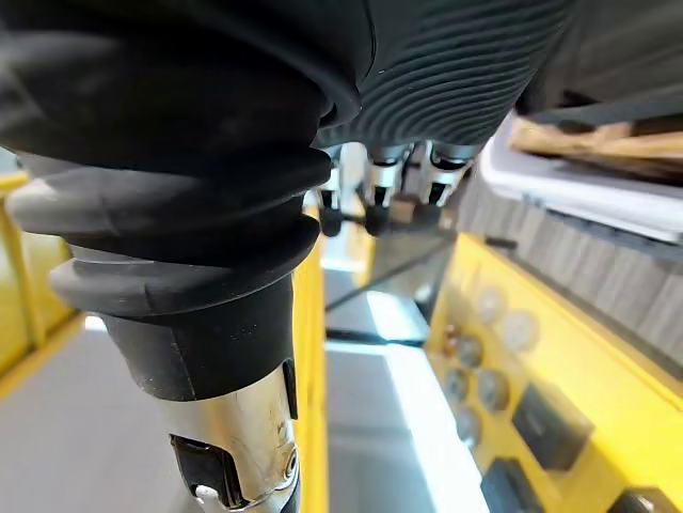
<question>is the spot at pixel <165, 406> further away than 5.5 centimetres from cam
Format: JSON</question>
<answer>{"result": true}</answer>
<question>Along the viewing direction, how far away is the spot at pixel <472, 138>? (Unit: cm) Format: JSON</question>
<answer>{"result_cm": 9.4}</answer>
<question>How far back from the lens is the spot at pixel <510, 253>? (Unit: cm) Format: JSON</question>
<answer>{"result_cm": 99.2}</answer>
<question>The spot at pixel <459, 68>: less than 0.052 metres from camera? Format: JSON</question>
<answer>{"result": false}</answer>
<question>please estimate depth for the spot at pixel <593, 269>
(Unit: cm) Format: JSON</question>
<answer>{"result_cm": 72.3}</answer>
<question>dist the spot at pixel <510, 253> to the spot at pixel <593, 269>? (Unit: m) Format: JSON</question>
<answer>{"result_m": 0.276}</answer>
